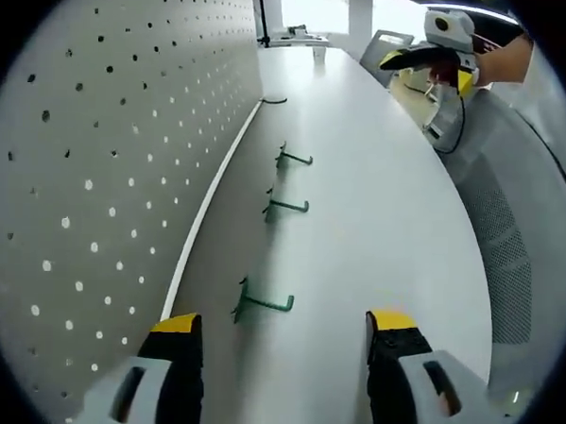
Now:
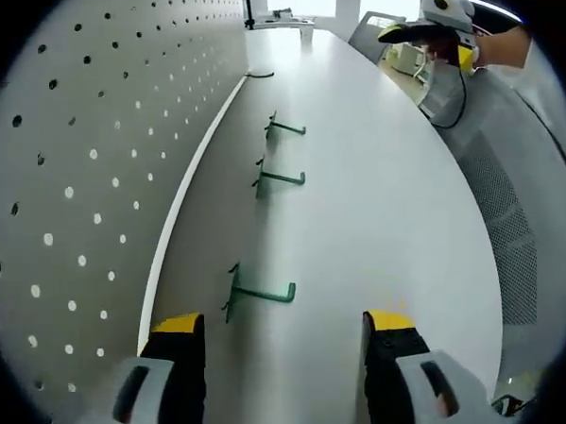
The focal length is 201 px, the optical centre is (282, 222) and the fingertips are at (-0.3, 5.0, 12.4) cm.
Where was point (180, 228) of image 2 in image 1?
[196, 253]
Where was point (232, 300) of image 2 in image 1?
[241, 308]
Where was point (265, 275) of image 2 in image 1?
[270, 288]
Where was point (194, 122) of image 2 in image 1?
[212, 151]
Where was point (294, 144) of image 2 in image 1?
[301, 173]
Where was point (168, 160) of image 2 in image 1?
[191, 186]
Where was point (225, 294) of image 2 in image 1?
[234, 301]
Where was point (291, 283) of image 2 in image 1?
[290, 296]
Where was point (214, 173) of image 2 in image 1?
[228, 202]
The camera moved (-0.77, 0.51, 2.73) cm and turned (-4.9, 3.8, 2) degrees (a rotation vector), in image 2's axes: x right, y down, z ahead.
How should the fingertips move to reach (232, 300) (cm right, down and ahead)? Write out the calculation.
Match in image 1: (241, 308)
Lens distortion: small
Corrected for the turn = (241, 308) rotated by (4.9, -3.8, -2) degrees = (231, 291)
Shift in y = 291 - 300 = -9 px, too small to triangulate
Depth by eye: about 13.0 cm
Right of the camera: about -3.4 cm
Down from the camera: about 5.5 cm
From the fingertips = (right, down, depth) - fingertips = (-3.4, 5.5, 13.0) - (-0.3, 5.0, 12.4) = (-3.1, 0.5, 0.6) cm
Between the fingers? maybe
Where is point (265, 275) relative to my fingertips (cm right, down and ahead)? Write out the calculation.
Match in image 1: (270, 288)
Lens distortion: small
Corrected for the turn = (270, 288) rotated by (4.9, -3.8, -2) degrees = (259, 270)
Shift in x = 259 - 265 = -6 px, too small to triangulate
Depth by eye: about 13.9 cm
Right of the camera: about -1.1 cm
Down from the camera: about 3.8 cm
From the fingertips = (right, down, depth) - fingertips = (-1.1, 3.8, 13.9) - (-0.3, 5.0, 12.4) = (-0.8, -1.2, 1.5) cm
Between the fingers? maybe
